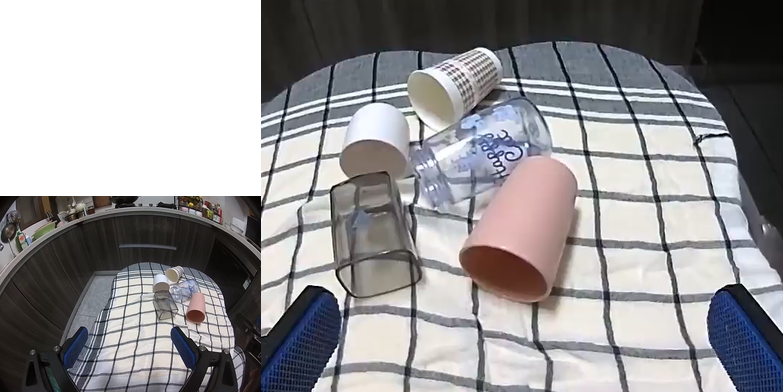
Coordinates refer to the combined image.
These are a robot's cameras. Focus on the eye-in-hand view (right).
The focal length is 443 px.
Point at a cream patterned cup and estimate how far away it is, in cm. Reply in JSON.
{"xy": [453, 89], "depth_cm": 44.1}
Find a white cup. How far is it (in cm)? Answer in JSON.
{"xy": [375, 139], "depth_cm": 38.8}
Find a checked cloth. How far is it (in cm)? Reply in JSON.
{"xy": [517, 388], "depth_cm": 29.6}
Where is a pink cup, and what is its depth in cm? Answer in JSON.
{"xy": [521, 229], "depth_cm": 31.4}
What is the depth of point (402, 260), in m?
0.370
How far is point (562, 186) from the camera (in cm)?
35.7
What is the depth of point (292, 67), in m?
1.083
